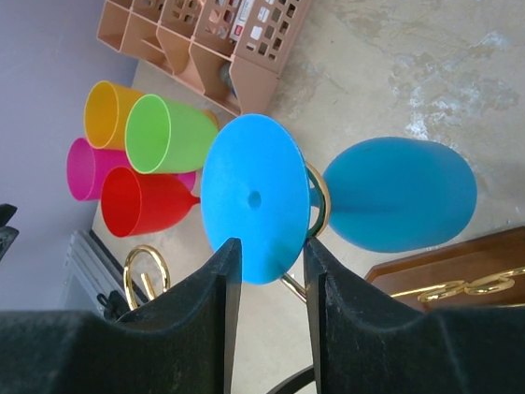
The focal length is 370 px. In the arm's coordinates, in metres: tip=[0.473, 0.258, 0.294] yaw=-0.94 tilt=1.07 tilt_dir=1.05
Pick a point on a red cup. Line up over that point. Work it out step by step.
Red cup: at (167, 202)
Spot straight below the gripper: (276, 241)
Offset right in the picture: about -0.270 m
Offset up in the picture: about 0.027 m
Picture right, in the arm's axes = (cos(yaw), sin(yaw)) = (cos(-0.94), sin(-0.94)) = (0.590, -0.808)
Picture up, in the arm's axes = (-sin(yaw), cos(yaw)) = (0.808, 0.590)
Move = offset right * picture right + offset up * picture up = -0.270 * (0.590, -0.808) + 0.027 * (0.808, 0.590) = (-0.137, 0.234) m
Goal = tip + move = (0.473, 0.258) + (-0.137, 0.234) = (0.336, 0.492) m
Distance to move = sqrt((-0.137)^2 + 0.234^2) = 0.271 m
Lined up before the move (within 0.02 m)? 0.271 >= 0.02, so no
